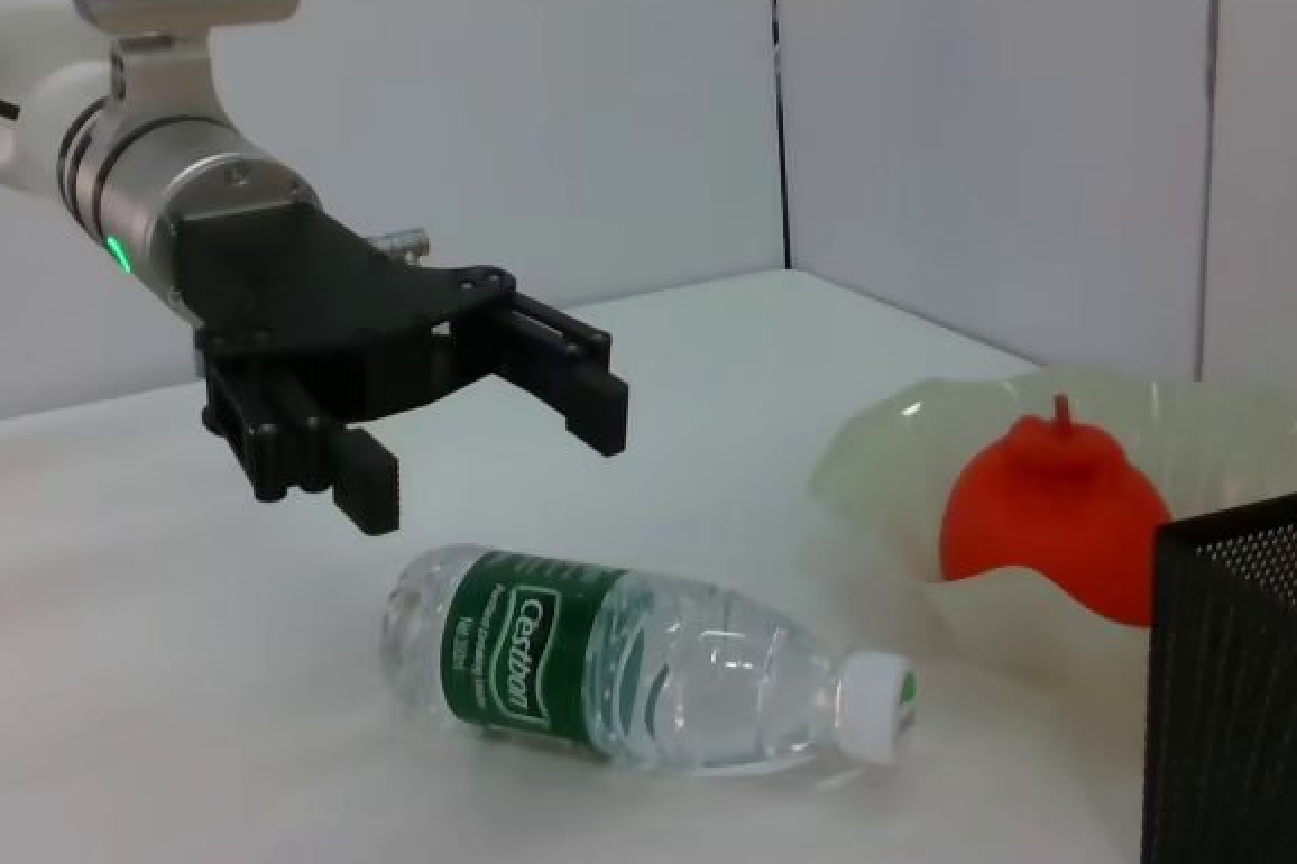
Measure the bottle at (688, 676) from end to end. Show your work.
Physical size: about 17.9 cm
Opposite edges: (383, 623), (914, 717)
Apparent size = sqrt((914 - 383)^2 + (717 - 623)^2) = 539 px
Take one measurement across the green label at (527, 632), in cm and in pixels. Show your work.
Physical size: about 5.5 cm
Opposite edges: (510, 728), (541, 560)
Apparent size = sqrt((541 - 510)^2 + (728 - 560)^2) = 171 px
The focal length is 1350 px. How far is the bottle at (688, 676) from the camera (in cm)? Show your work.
Distance from the camera = focal length * physical size / apparent size = 1350 * 17.9 / 539 = 44.8 cm
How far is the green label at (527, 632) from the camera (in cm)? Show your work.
Distance from the camera = focal length * physical size / apparent size = 1350 * 5.5 / 171 = 43.4 cm
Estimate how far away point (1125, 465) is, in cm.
49.9
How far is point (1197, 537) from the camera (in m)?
0.351
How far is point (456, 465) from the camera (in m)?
0.710
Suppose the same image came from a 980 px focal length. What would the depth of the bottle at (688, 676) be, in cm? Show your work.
Distance from the camera = focal length * physical size / apparent size = 980 * 17.9 / 539 = 32.5 cm
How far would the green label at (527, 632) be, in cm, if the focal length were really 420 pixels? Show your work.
Distance from the camera = focal length * physical size / apparent size = 420 * 5.5 / 171 = 13.5 cm
